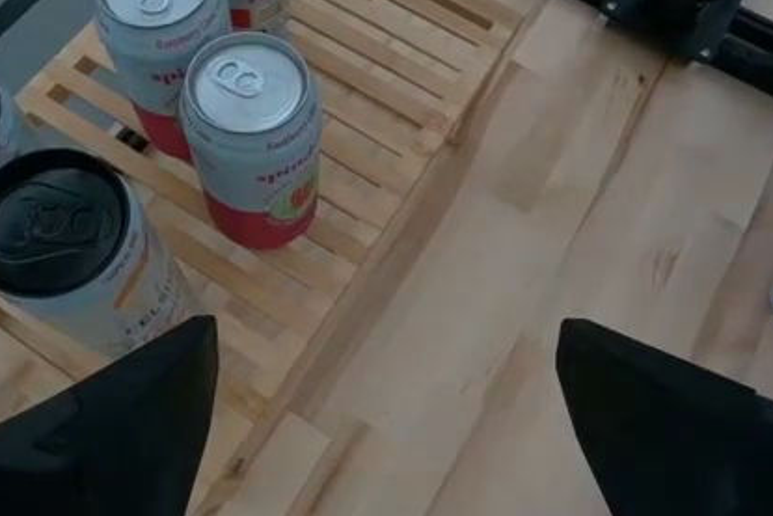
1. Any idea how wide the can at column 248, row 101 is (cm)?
5.9 centimeters.
